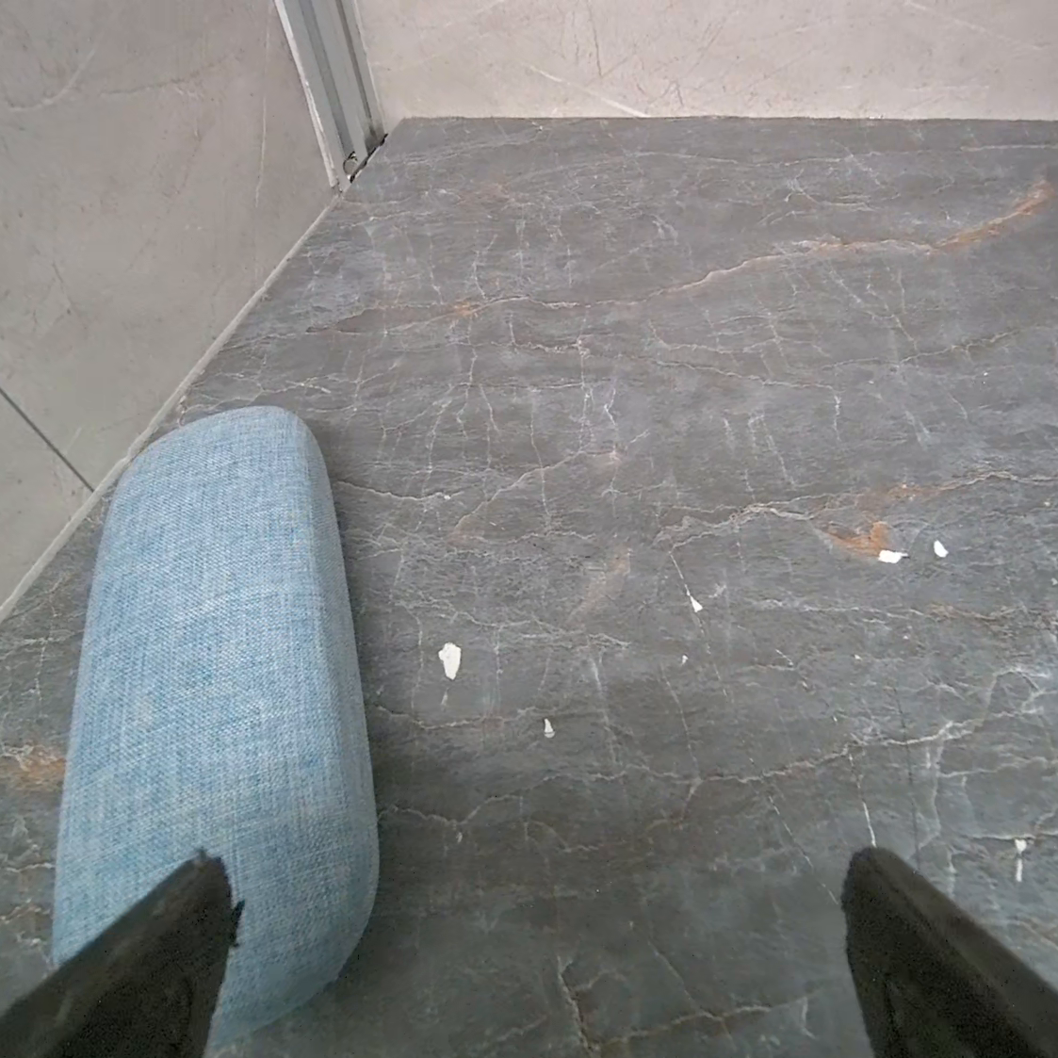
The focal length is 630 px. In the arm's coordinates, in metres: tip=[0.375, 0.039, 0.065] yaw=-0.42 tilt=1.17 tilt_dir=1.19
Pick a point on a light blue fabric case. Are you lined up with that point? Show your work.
Light blue fabric case: at (221, 740)
Spot straight below the gripper: (559, 959)
Error right in the image ≈ -0.070 m
Error up in the image ≈ 0.033 m
Image right, in the arm's axes = (cos(yaw), sin(yaw)) = (cos(-0.42), sin(-0.42)) = (0.913, -0.408)
Image up, in the arm's axes = (-sin(yaw), cos(yaw)) = (0.408, 0.913)
Move = error right · image right + error up · image up = -0.070 · (0.913, -0.408) + 0.033 · (0.408, 0.913) = (-0.050, 0.059) m
Goal = tip + move = (0.375, 0.039) + (-0.050, 0.059) = (0.325, 0.098) m
Length of the move = √((-0.050)² + 0.059²) = 0.077 m
Lined up (within 0.02 m)? 0.077 ≥ 0.02, so no
